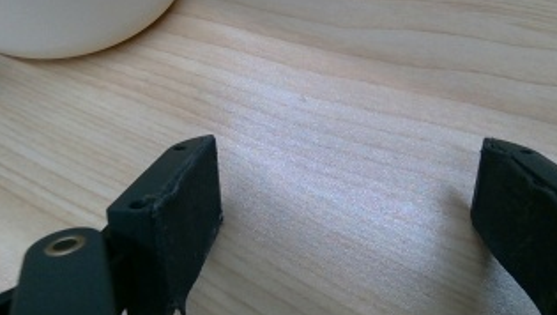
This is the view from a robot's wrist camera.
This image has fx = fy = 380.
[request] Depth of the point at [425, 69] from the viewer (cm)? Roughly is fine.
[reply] approximately 13 cm
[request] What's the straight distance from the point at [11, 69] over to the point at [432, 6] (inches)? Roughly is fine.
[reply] approximately 6 in
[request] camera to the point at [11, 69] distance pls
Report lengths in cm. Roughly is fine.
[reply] approximately 14 cm
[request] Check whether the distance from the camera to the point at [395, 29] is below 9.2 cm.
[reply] no
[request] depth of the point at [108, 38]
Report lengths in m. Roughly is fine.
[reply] approximately 0.13 m
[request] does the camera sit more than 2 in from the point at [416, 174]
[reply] yes
